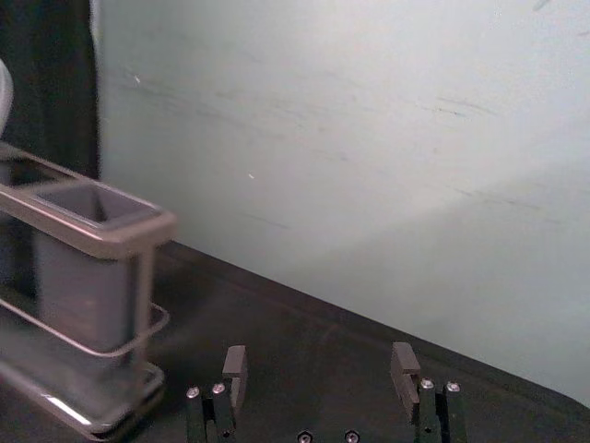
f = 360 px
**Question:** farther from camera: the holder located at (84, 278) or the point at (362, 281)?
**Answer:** The point at (362, 281).

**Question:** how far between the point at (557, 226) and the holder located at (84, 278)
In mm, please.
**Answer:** 714 millimetres.

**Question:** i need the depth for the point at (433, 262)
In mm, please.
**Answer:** 718 millimetres.

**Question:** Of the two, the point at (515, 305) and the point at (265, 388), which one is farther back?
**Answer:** The point at (515, 305).

